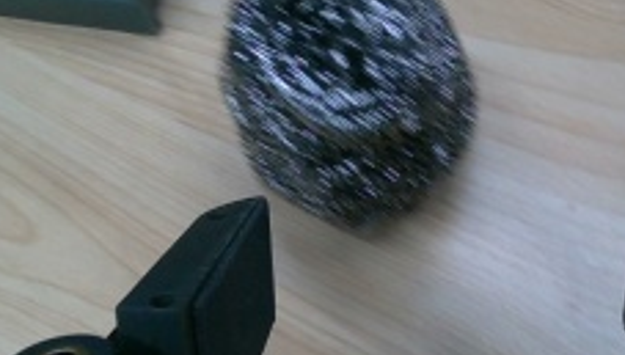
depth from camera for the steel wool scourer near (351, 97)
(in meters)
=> 0.126 m
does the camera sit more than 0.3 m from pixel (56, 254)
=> Nope
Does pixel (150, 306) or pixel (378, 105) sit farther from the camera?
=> Pixel (378, 105)
